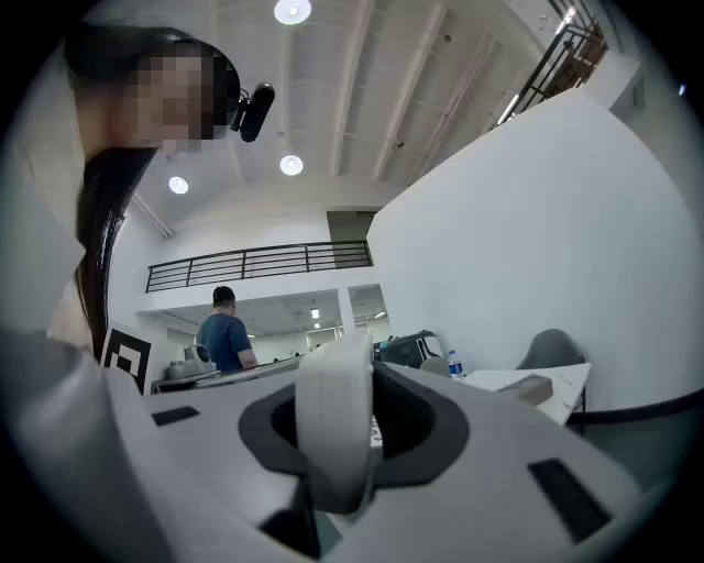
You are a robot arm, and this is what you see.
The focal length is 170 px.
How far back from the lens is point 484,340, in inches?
50.8 inches
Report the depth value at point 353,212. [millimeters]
5191 millimeters
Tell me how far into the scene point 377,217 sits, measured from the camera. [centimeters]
319.9 centimeters
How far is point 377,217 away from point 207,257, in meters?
3.872 meters
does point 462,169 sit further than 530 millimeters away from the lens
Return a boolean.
true
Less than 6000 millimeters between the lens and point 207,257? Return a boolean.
true
